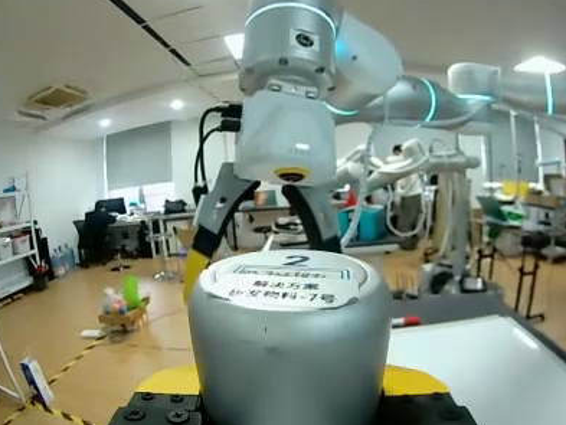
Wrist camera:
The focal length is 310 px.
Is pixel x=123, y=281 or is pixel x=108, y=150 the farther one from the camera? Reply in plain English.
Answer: Of the two, pixel x=123, y=281 and pixel x=108, y=150, the farther is pixel x=108, y=150.
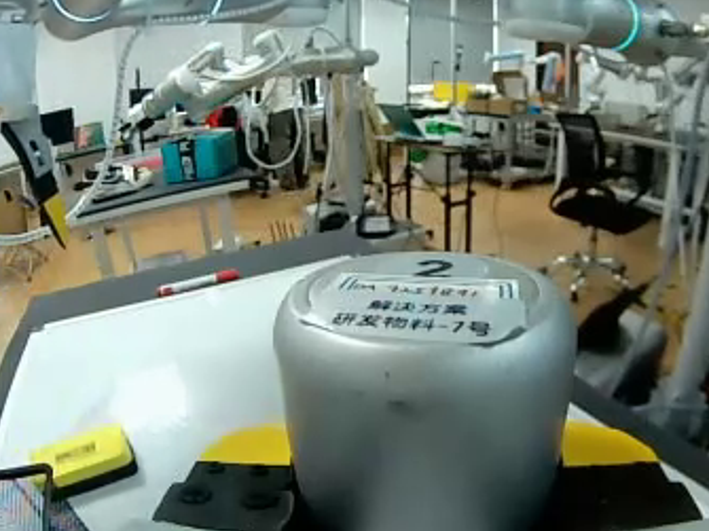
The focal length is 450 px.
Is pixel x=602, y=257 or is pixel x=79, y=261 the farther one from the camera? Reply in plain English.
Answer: Of the two, pixel x=602, y=257 and pixel x=79, y=261, the farther is pixel x=79, y=261.
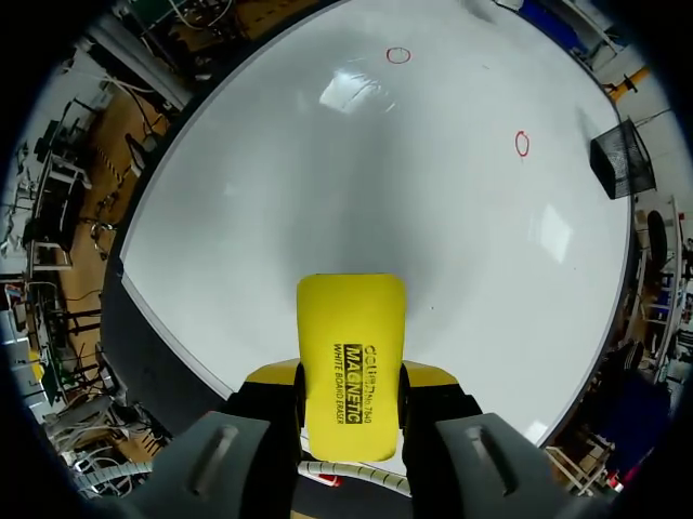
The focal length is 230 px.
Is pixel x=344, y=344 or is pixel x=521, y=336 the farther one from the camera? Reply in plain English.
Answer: Of the two, pixel x=344, y=344 and pixel x=521, y=336, the farther is pixel x=521, y=336.
